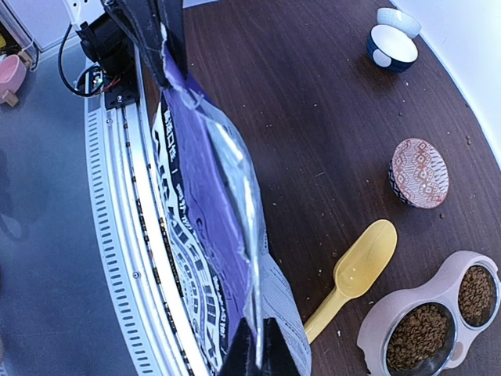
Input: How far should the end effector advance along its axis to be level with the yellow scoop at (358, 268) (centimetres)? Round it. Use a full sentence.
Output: The along-axis distance from the fingertips to the yellow scoop at (358, 268) works out to 20 cm.
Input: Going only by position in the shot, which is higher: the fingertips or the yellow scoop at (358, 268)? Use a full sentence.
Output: In the shot, the yellow scoop at (358, 268) appears higher than the fingertips.
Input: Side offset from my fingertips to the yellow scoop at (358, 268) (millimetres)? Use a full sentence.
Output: Lining my fingers up with the yellow scoop at (358, 268) takes a sideways move of 140 mm to the right.
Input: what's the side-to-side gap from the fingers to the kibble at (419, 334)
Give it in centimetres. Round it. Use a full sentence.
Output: To line the gripper up with the kibble at (419, 334), it needs to move 23 cm to the right.
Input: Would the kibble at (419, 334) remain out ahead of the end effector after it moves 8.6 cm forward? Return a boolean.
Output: true
